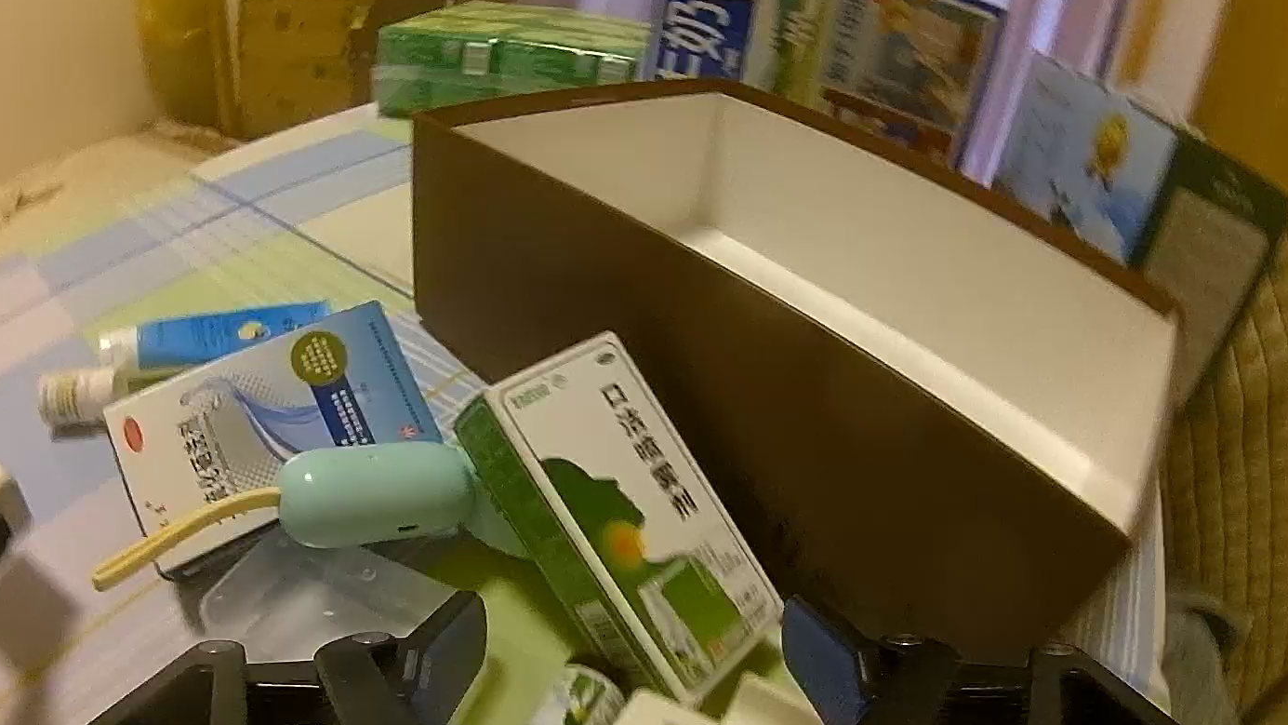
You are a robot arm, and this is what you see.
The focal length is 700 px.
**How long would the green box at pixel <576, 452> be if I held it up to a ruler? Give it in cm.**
11.2

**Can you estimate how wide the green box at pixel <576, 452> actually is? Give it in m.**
0.061

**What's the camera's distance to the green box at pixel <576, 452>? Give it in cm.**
21.0

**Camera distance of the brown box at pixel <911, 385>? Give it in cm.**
17.5

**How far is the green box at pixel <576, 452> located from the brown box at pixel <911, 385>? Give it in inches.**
3.9

